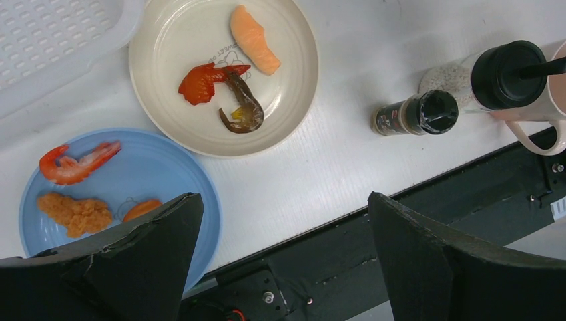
Operator: Could the gripper sweep through the whole left half of the photo and hit the spice bottle at pixel (423, 115)?
[A] no
[B] yes
Robot: [A]
Operator: Would the centre of the photo get closer to the blue plate at pixel (154, 170) if the blue plate at pixel (154, 170) were nudged slightly leftward?
[A] yes
[B] no
Robot: [B]
